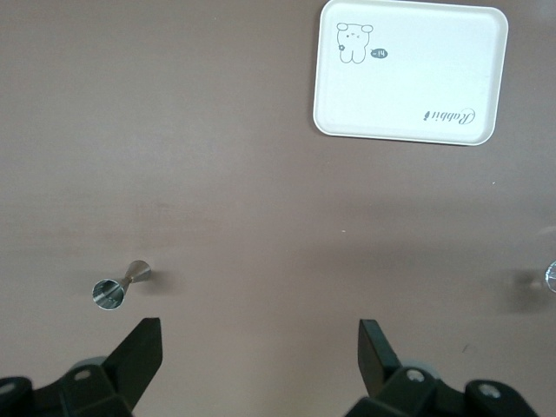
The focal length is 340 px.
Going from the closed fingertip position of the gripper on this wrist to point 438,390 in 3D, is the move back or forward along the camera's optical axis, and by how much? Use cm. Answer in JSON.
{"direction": "back", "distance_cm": 6.4}

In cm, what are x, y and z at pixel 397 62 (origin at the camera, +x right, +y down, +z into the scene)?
(19.5, -25.0, 56.0)

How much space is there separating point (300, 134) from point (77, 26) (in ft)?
1.345

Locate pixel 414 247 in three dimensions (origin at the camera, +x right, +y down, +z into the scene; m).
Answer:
(0.240, 0.062, 0.600)

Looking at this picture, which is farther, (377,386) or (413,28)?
(413,28)

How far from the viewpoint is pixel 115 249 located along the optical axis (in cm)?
60.2

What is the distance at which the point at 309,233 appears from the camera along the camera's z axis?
0.597m

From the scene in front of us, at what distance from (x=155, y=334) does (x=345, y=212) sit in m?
0.481

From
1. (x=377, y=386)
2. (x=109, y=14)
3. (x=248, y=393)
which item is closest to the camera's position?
(x=377, y=386)

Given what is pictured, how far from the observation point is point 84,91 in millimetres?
567

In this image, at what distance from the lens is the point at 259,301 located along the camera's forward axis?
24.12 inches

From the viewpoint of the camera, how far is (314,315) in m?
0.616

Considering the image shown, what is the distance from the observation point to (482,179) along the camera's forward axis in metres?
0.586

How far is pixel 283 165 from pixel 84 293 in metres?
0.431

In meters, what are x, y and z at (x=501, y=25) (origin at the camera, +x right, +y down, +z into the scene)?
(0.363, -0.307, 0.548)

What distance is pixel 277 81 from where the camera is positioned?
1.853ft

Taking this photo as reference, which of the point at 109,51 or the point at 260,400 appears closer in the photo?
the point at 109,51

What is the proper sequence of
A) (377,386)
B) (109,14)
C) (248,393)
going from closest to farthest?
(377,386) < (109,14) < (248,393)

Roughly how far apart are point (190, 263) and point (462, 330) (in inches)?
20.30

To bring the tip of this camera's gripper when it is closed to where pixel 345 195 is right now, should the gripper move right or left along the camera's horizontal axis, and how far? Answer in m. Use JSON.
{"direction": "right", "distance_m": 0.123}

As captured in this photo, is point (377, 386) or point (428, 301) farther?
point (428, 301)

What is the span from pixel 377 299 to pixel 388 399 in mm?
550

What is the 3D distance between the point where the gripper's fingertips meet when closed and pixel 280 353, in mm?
502

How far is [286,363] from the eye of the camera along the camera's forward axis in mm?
628

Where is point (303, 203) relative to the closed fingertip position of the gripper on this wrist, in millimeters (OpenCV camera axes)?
(50, -77, 426)

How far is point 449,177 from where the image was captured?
58.5 cm

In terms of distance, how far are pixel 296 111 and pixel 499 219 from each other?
1.333 feet
